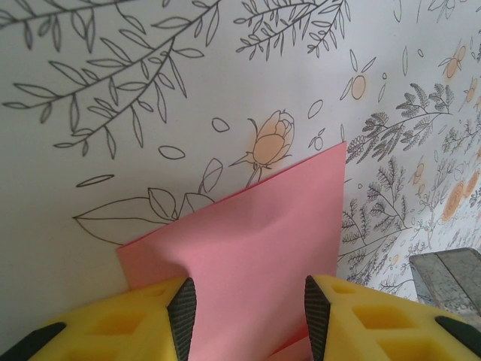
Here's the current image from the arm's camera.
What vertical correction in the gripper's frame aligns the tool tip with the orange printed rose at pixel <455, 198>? down by 5.5 cm
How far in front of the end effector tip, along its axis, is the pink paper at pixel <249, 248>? roughly 1.5 cm
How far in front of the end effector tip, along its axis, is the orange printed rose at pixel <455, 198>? roughly 15.5 cm
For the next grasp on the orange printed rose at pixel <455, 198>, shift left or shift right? right
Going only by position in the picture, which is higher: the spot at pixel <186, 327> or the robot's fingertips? the robot's fingertips
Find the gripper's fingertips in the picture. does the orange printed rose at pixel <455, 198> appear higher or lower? higher
